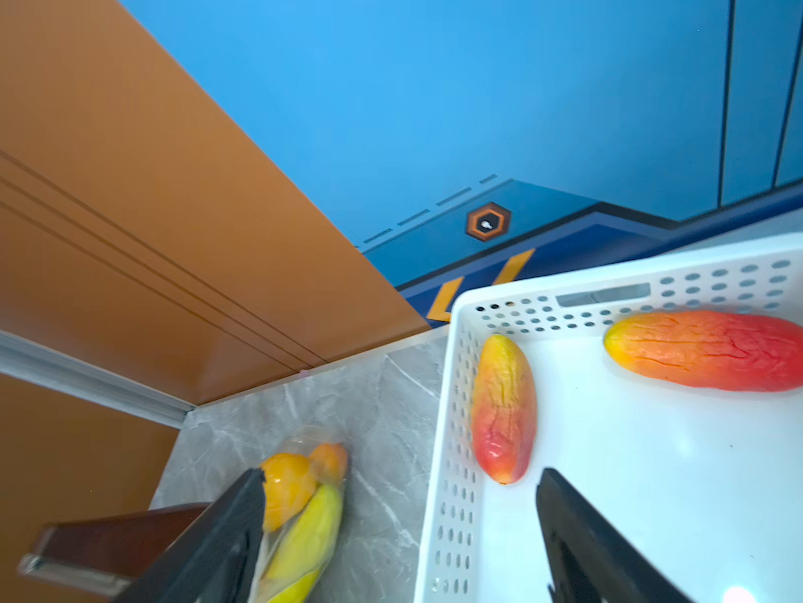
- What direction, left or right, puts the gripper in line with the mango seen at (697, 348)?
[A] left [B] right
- [B]
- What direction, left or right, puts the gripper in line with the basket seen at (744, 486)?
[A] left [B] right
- [B]
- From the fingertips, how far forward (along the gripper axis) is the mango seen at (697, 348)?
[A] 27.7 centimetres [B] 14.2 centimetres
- [B]
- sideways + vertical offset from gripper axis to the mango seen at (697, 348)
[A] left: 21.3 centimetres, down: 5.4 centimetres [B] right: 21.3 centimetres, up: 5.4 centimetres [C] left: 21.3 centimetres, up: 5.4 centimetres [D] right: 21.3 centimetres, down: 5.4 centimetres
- [D]
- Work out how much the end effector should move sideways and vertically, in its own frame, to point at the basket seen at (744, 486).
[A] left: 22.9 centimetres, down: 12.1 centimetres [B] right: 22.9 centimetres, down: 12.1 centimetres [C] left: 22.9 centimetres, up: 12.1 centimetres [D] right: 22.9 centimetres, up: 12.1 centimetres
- [B]
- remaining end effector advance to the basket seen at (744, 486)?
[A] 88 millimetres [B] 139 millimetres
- [A]
